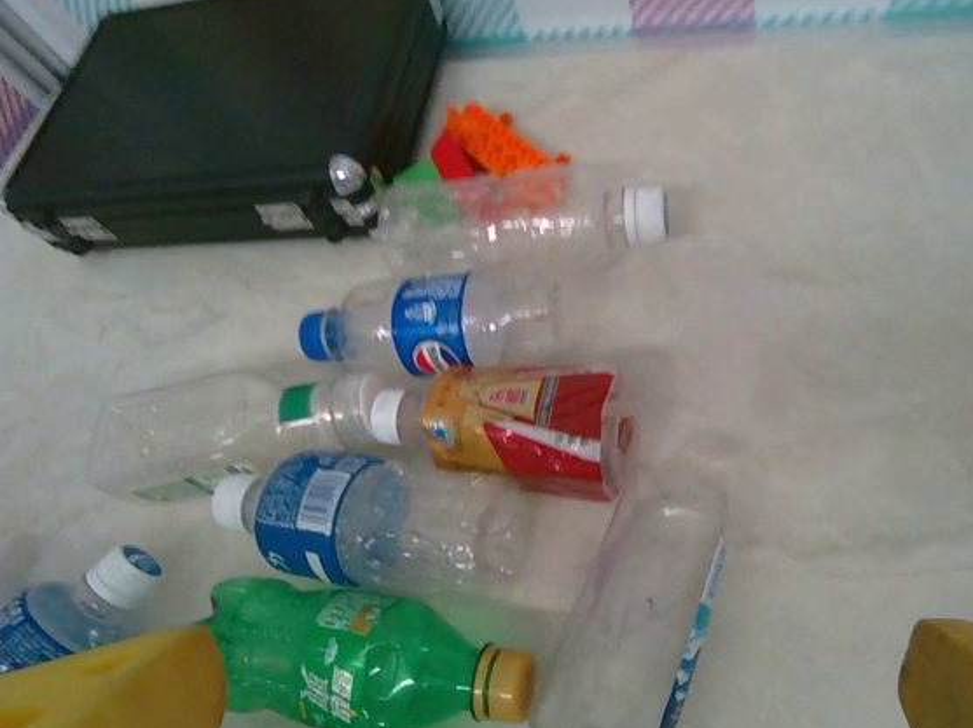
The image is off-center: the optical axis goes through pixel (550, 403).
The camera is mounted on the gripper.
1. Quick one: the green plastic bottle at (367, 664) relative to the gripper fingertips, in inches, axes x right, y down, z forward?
[-3.1, 2.9, 7.5]
